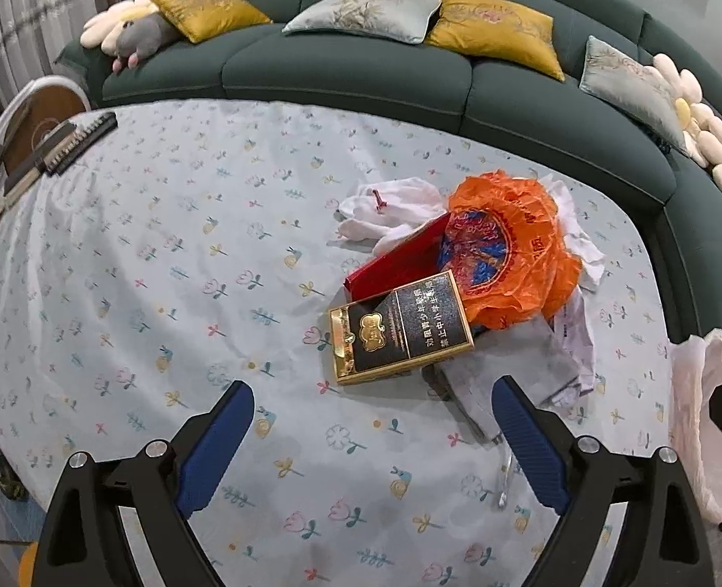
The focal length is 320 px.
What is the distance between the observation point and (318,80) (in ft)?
2.253

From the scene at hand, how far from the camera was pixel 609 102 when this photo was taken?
63.0 centimetres

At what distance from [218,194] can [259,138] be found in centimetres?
11.0

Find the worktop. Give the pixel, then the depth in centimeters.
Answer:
(136,290), 24.1 centimeters

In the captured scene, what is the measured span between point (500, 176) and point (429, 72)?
0.602 metres

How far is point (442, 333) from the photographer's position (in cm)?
19.1

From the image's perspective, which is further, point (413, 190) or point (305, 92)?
point (305, 92)

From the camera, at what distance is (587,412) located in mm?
202

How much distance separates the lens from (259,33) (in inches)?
31.44

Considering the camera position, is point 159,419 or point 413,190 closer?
point 159,419

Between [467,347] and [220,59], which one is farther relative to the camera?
[220,59]

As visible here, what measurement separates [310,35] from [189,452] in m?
1.034

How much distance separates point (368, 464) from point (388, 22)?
0.997m

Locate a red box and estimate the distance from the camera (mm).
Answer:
(396, 259), 215 mm

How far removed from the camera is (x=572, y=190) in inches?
13.66

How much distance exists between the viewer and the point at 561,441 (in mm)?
69

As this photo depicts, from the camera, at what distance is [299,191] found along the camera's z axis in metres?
0.309

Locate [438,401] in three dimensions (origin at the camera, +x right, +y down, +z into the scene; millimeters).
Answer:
(54, 76, 211)

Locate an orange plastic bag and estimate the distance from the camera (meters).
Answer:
[510, 254], 0.211 meters

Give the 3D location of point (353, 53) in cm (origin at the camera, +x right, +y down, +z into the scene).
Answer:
(-2.5, -62.7, 66.4)
